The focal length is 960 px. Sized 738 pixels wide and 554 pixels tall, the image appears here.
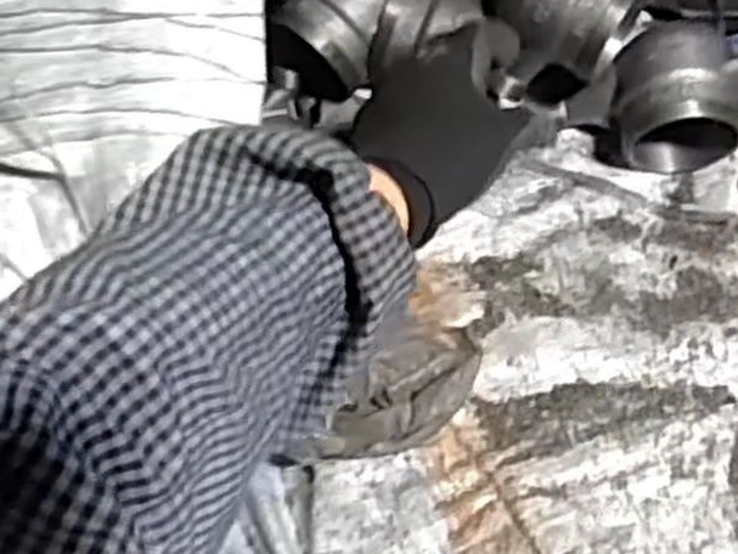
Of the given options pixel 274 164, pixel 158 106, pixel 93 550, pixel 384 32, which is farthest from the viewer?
pixel 384 32

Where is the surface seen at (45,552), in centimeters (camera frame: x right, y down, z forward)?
(-7.6, 6.5, 22.9)

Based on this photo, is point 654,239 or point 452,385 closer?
point 452,385

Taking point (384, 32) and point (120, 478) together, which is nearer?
point (120, 478)

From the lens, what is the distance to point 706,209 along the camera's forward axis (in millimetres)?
662

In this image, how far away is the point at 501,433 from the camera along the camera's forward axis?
2.066ft

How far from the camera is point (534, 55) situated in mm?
638

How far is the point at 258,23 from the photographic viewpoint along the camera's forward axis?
47.2 centimetres

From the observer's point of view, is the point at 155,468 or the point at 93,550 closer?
the point at 93,550

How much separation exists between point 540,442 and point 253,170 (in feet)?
1.069

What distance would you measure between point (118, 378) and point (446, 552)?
14.65 inches

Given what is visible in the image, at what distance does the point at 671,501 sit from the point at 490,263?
0.199 metres

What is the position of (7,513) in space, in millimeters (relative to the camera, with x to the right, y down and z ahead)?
(-87, 57, 233)

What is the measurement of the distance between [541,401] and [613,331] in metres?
0.069

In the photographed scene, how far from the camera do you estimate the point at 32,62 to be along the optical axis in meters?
0.429

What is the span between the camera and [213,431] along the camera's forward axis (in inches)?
12.54

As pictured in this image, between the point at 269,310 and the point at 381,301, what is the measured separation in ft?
0.170

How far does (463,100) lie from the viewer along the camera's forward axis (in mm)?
451

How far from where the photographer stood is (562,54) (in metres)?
0.619

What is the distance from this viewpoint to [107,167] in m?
0.482

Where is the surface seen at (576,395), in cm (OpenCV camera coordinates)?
(13.8, 7.9, 63.3)

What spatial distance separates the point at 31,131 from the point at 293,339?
181mm

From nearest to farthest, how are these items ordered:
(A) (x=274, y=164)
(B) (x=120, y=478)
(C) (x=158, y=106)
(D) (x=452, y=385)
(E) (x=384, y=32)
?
(B) (x=120, y=478)
(A) (x=274, y=164)
(C) (x=158, y=106)
(D) (x=452, y=385)
(E) (x=384, y=32)
